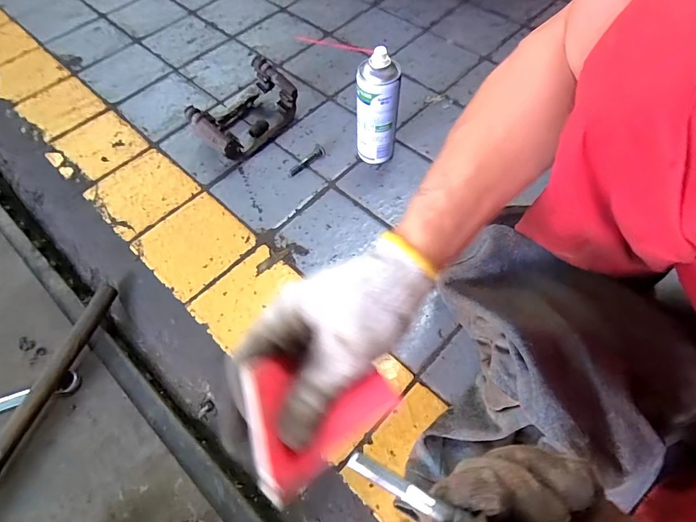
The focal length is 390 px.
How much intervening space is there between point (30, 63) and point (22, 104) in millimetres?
142

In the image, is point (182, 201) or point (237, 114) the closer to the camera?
point (182, 201)

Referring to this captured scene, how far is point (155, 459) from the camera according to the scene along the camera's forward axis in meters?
0.499

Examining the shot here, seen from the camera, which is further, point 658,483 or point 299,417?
point 658,483

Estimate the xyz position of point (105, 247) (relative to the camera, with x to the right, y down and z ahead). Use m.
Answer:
(-0.388, -0.022, 0.631)

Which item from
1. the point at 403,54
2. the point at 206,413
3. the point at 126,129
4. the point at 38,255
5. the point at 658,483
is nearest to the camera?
the point at 658,483

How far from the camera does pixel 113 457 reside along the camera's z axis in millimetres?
498

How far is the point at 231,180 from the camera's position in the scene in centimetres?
68.6

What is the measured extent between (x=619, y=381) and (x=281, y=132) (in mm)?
634

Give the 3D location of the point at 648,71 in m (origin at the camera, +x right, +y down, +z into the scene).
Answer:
(0.153, -0.096, 0.201)

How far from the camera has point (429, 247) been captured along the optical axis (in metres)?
0.268

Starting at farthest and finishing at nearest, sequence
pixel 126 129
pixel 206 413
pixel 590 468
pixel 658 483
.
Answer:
pixel 126 129 > pixel 206 413 > pixel 658 483 > pixel 590 468

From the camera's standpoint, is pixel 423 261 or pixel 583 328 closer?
pixel 423 261

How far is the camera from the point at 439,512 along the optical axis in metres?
0.206

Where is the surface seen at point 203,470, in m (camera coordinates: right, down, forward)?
(-0.180, 0.262, 0.493)

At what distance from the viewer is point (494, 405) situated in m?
0.446

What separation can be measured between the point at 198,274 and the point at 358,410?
0.424 m

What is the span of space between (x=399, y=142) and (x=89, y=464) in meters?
0.663

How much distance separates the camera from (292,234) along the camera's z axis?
24.80 inches

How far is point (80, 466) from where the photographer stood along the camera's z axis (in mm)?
494

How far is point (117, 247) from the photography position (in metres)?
0.625

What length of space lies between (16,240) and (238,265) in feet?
1.308

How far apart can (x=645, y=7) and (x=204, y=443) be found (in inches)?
23.86
